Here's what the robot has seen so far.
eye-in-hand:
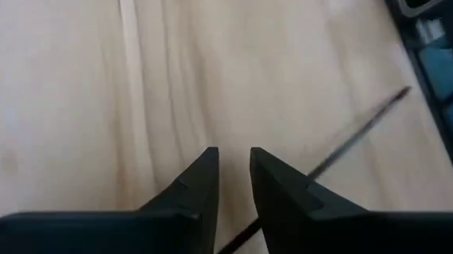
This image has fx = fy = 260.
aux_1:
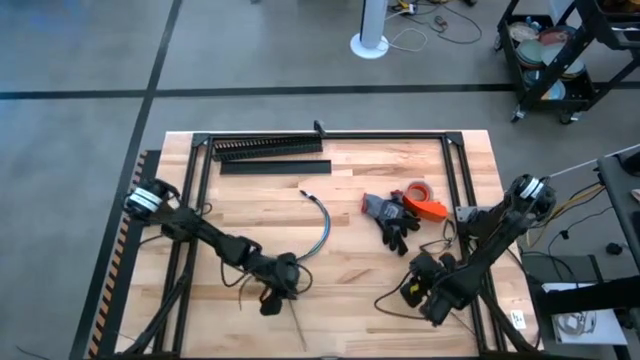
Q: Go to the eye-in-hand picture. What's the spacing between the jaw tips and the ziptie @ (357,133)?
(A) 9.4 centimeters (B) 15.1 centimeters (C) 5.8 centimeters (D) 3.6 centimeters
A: (A) 9.4 centimeters
